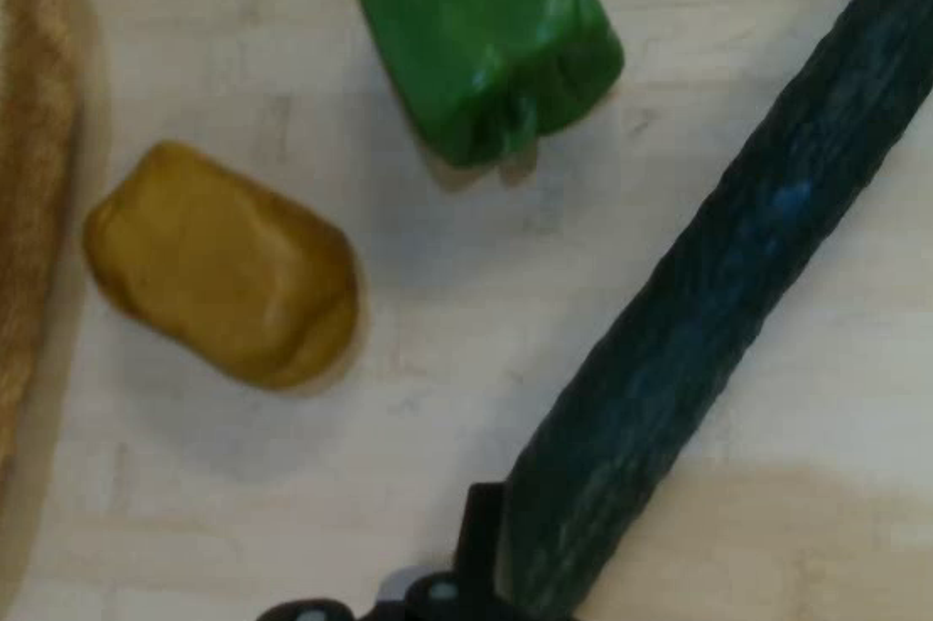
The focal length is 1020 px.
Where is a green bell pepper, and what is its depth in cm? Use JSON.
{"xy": [479, 31], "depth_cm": 28.1}
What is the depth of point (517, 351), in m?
0.339
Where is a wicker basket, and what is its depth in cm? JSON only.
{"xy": [32, 186], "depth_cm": 35.6}
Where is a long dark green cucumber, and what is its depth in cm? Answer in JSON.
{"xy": [761, 252], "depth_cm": 28.8}
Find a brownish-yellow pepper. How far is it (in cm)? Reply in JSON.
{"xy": [226, 264], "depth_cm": 30.7}
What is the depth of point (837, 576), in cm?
31.7
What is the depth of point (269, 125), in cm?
36.1
